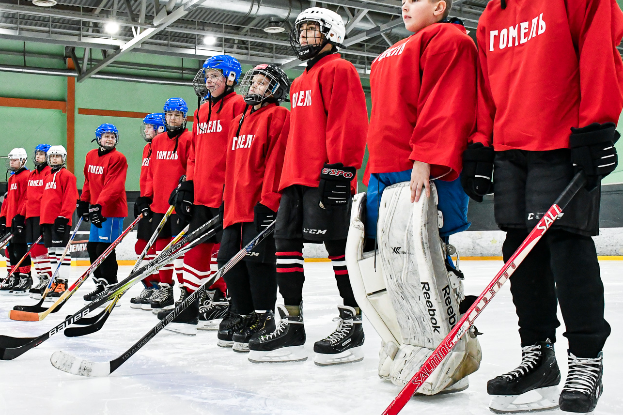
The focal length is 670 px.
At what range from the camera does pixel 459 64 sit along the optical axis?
2.09 meters

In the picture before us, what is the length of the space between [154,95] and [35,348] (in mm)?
13805

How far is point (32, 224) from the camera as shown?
6.00 m

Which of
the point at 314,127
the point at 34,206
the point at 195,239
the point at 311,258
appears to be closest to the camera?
the point at 314,127

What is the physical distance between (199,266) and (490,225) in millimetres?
13565

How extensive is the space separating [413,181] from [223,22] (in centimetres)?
1267

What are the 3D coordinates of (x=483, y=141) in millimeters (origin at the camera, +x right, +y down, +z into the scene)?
(485, -189, 1964)

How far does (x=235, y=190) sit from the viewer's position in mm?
3040

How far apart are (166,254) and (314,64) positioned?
128 cm

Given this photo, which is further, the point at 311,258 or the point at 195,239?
the point at 311,258

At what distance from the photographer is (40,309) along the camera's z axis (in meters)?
3.81

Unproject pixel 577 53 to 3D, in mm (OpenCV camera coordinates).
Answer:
(689, -403, 1821)

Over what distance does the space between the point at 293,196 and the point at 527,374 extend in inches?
44.9

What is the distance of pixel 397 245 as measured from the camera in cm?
203

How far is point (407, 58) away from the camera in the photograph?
2159 millimetres

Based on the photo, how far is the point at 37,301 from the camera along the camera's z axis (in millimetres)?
5073

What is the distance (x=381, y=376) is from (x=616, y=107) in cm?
107

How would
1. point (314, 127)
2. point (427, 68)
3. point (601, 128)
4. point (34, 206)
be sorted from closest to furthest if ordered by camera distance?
point (601, 128) < point (427, 68) < point (314, 127) < point (34, 206)

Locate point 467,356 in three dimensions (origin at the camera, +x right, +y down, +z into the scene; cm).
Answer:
(46, 44, 206)

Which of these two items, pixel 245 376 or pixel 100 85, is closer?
pixel 245 376

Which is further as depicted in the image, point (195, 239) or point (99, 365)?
point (195, 239)

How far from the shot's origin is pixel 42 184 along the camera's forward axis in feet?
19.9

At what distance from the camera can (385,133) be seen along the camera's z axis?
2189 millimetres
